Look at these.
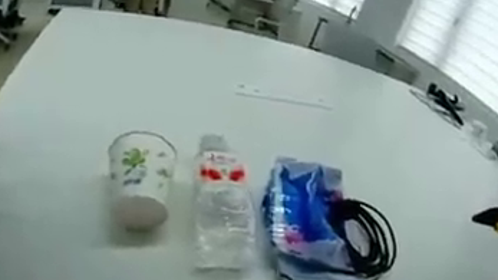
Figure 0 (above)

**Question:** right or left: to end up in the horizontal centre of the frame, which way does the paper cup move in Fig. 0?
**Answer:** Right.

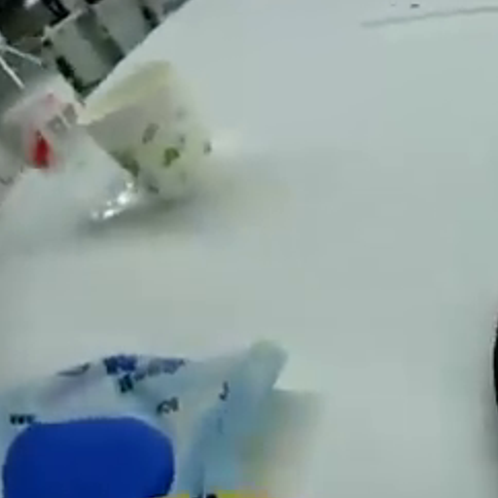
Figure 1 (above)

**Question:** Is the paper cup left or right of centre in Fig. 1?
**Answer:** Left.

